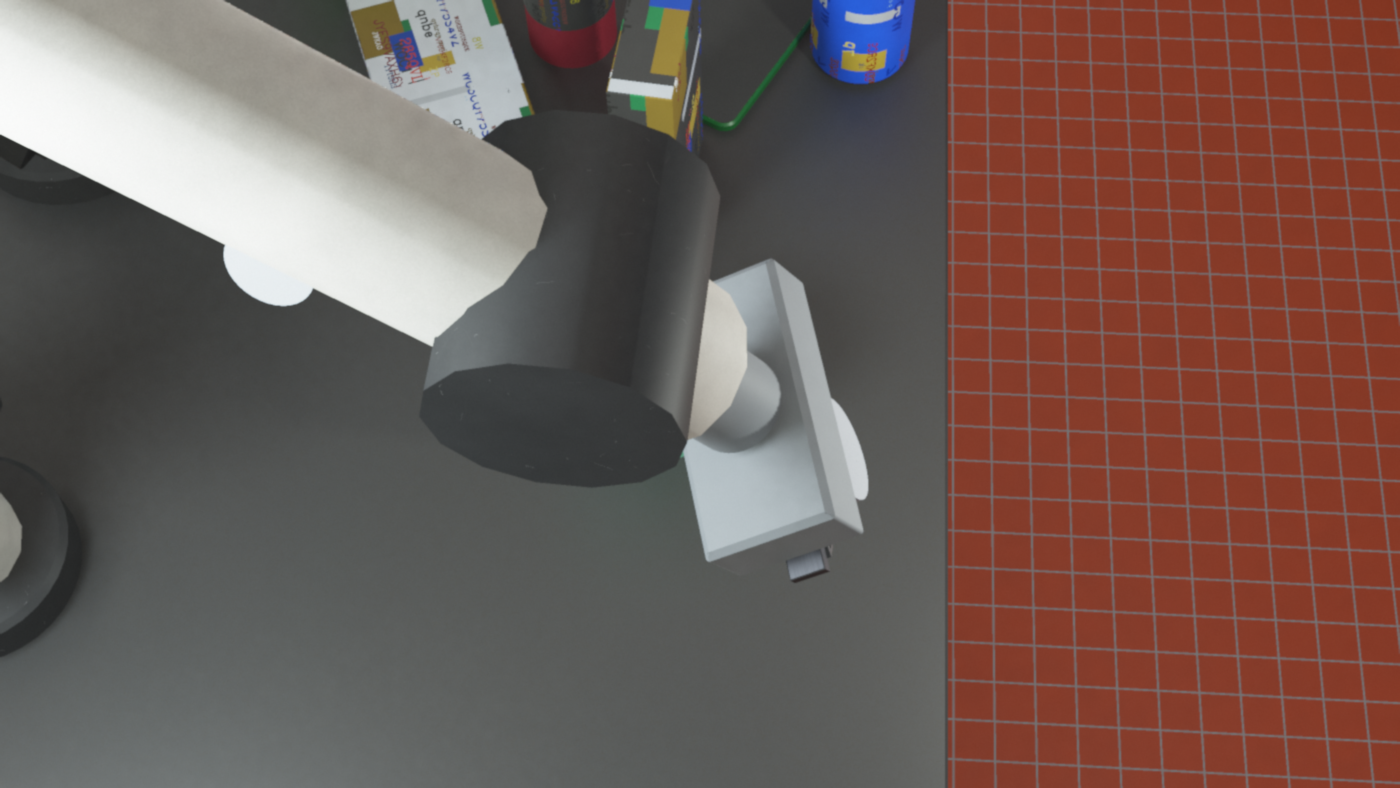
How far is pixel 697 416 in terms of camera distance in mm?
707

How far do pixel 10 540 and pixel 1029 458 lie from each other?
1298mm

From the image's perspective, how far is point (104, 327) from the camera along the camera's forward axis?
1.208 meters

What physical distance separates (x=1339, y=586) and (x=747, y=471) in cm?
145.8

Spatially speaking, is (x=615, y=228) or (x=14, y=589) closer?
(x=615, y=228)

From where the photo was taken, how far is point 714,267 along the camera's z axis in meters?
1.223

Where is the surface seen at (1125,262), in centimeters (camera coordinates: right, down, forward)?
(49.8, -15.4, 225.6)

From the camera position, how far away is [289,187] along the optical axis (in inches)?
23.86

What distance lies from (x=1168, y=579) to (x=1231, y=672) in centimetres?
11.8

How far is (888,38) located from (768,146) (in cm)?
10.4

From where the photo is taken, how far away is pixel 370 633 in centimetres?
111.2

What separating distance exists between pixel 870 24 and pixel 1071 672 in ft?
3.276

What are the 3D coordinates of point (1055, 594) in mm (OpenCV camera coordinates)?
(381, 215, 2065)

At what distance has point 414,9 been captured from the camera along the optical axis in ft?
4.168

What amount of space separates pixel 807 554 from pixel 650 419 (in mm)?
184

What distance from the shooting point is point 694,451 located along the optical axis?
0.795 meters

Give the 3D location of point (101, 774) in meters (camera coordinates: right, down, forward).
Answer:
(-0.334, 0.212, 1.075)

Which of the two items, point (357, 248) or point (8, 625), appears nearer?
point (357, 248)

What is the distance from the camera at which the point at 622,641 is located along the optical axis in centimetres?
110.7

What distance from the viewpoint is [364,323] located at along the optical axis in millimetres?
1207

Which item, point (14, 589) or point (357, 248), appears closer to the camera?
point (357, 248)
